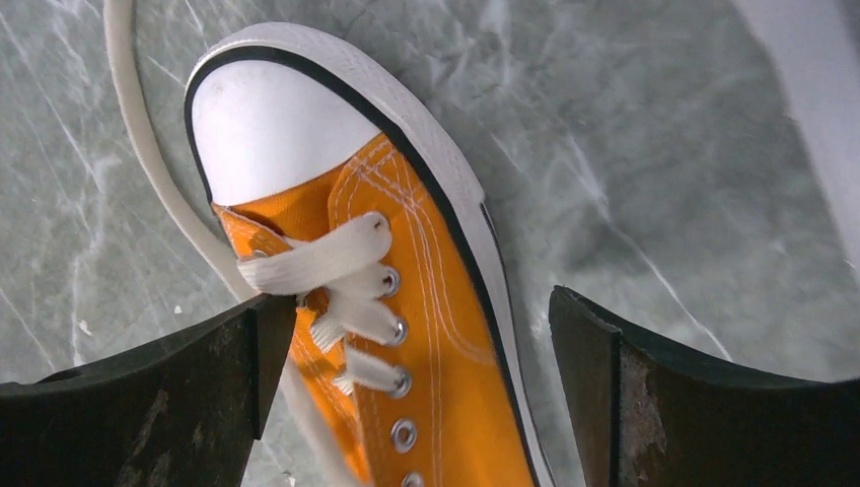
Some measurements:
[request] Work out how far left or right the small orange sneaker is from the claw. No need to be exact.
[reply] Approximately 2 cm left.
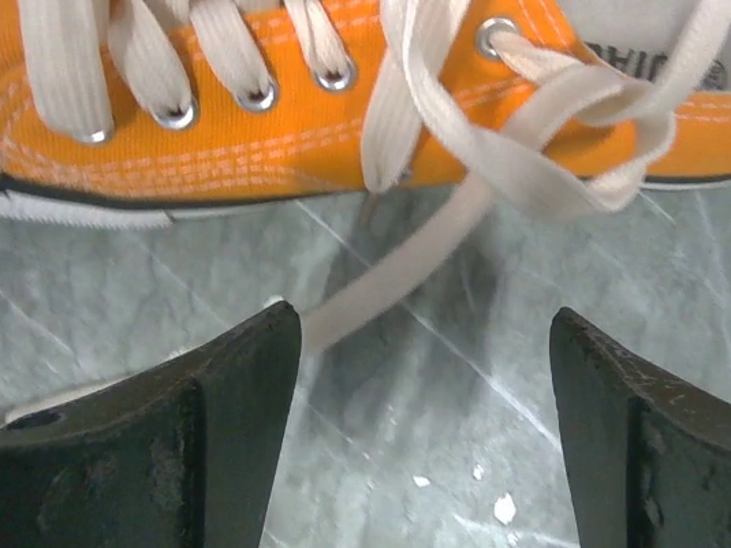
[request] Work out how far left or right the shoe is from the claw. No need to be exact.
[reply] Approximately 5 cm left.
